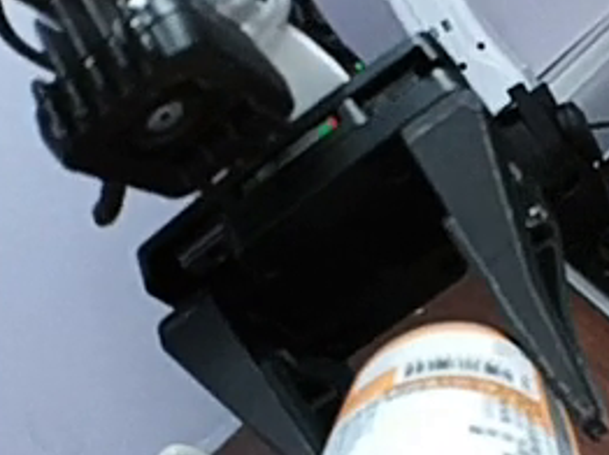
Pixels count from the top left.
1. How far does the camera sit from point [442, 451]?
10.9 centimetres
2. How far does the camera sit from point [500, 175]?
16.9 centimetres
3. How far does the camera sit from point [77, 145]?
13.0 centimetres
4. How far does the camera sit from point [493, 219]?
16.6 centimetres
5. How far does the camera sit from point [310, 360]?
22.2 centimetres
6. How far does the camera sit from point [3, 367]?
74.8 centimetres
